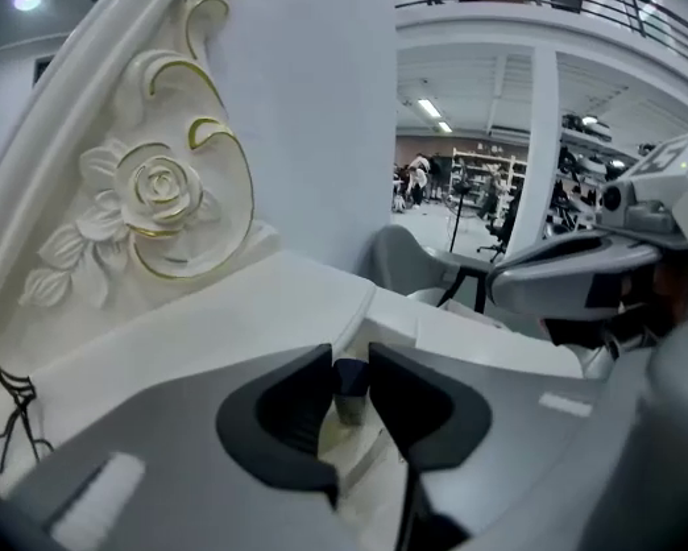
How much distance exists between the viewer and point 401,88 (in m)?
2.605

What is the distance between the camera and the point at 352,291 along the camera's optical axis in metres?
0.178

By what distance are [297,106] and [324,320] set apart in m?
0.281

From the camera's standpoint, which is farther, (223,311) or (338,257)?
(338,257)

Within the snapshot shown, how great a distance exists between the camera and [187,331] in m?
0.129

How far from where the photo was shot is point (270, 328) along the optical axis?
14.1cm

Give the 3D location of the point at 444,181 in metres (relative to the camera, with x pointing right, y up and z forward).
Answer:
(2.023, 1.848, 3.398)

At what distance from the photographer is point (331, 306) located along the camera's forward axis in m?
0.162

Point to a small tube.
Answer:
(352,389)

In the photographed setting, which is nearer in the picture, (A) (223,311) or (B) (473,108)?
(A) (223,311)

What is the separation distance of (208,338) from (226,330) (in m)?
0.014

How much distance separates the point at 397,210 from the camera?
350.8cm

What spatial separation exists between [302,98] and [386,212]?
0.403 metres

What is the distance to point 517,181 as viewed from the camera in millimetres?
2937

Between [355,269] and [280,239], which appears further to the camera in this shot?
[355,269]

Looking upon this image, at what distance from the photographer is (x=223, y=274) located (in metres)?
0.183

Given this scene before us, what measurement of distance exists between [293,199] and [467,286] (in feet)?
2.361

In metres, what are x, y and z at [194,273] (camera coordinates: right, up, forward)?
(-0.134, -0.002, 0.156)
